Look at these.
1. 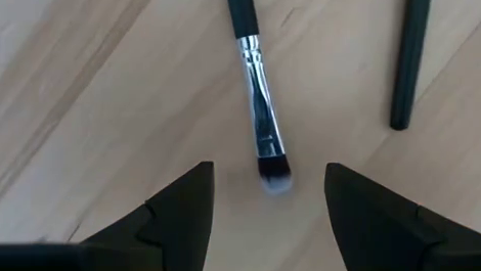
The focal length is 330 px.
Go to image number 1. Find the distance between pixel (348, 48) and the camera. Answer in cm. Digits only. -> 11.4
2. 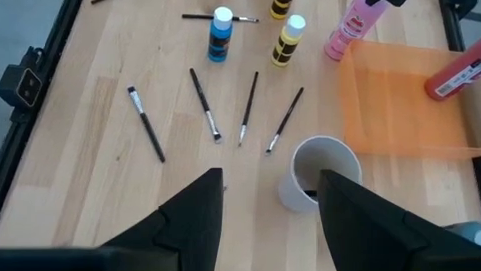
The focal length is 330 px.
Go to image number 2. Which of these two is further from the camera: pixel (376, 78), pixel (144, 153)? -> pixel (376, 78)
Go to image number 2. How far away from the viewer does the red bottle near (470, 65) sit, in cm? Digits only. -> 51.3
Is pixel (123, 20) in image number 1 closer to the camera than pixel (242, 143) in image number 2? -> yep
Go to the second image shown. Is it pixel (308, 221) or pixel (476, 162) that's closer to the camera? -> pixel (308, 221)
